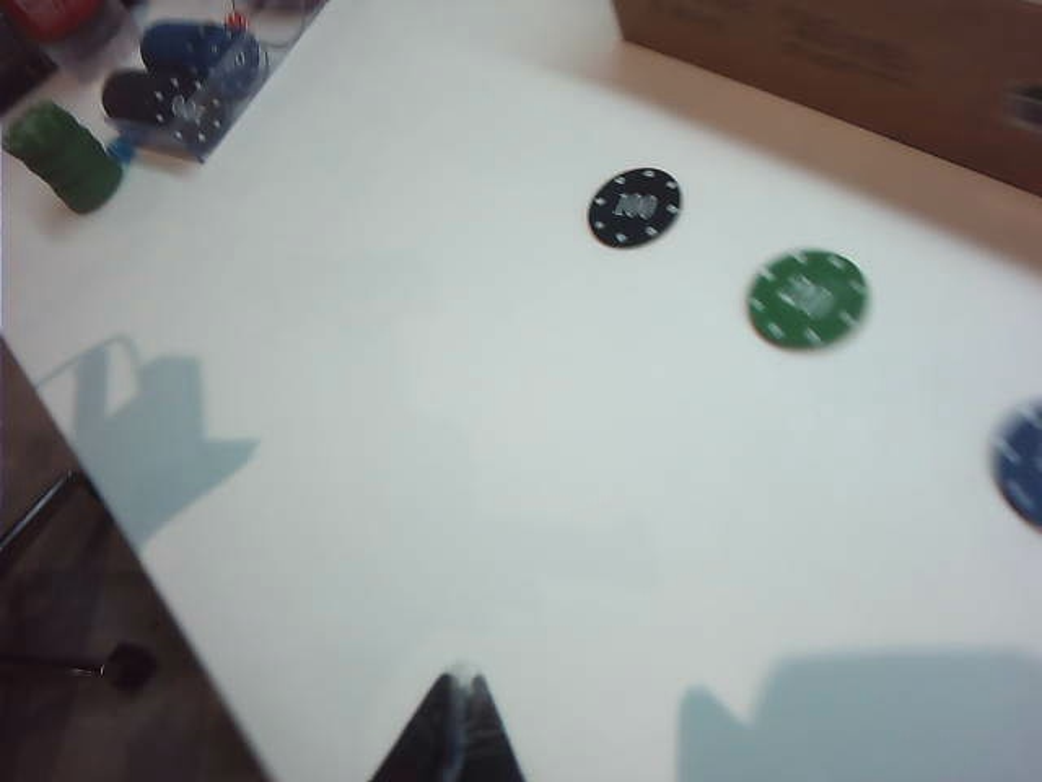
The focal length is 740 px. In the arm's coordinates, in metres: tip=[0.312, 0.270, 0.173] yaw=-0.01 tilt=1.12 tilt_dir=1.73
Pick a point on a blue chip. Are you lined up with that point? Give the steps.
Blue chip: pixel (1018, 443)
Going straight down, the gripper lands at: (669, 767)
Error right in the image ≈ 0.108 m
Error up in the image ≈ 0.082 m
Image right, in the arm's axes = (cos(yaw), sin(yaw)) = (cos(-0.01), sin(-0.01)) = (1.000, -0.010)
Image up, in the arm's axes = (-sin(yaw), cos(yaw)) = (0.010, 1.000)
Move = error right · image right + error up · image up = 0.108 · (1.000, -0.010) + 0.082 · (0.010, 1.000) = (0.109, 0.081) m
Target = tip + move = (0.312, 0.270) + (0.109, 0.081) = (0.421, 0.351) m
Length of the move = √(0.109² + 0.081²) = 0.136 m
Lined up (within 0.02 m)? 0.136 ≥ 0.02, so no
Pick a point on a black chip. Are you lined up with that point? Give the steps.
Black chip: pixel (635, 207)
Going straight down, the gripper lands at: (669, 767)
Error right in the image ≈ 0.003 m
Error up in the image ≈ 0.207 m
Image right, in the arm's axes = (cos(yaw), sin(yaw)) = (cos(-0.01), sin(-0.01)) = (1.000, -0.010)
Image up, in the arm's axes = (-sin(yaw), cos(yaw)) = (0.010, 1.000)
Move = error right · image right + error up · image up = 0.003 · (1.000, -0.010) + 0.207 · (0.010, 1.000) = (0.005, 0.207) m
Target = tip + move = (0.312, 0.270) + (0.005, 0.207) = (0.317, 0.477) m
Length of the move = √(0.005² + 0.207²) = 0.207 m
Lined up (within 0.02 m)? 0.207 ≥ 0.02, so no
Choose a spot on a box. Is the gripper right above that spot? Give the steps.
Box: pixel (935, 74)
Going straight down, the gripper lands at: (669, 767)
Error right in the image ≈ 0.109 m
Error up in the image ≈ 0.194 m
Image right, in the arm's axes = (cos(yaw), sin(yaw)) = (cos(-0.01), sin(-0.01)) = (1.000, -0.010)
Image up, in the arm's axes = (-sin(yaw), cos(yaw)) = (0.010, 1.000)
Move = error right · image right + error up · image up = 0.109 · (1.000, -0.010) + 0.194 · (0.010, 1.000) = (0.111, 0.193) m
Target = tip + move = (0.312, 0.270) + (0.111, 0.193) = (0.423, 0.463) m
Length of the move = √(0.111² + 0.193²) = 0.223 m
Lined up (within 0.02 m)? 0.223 ≥ 0.02, so no
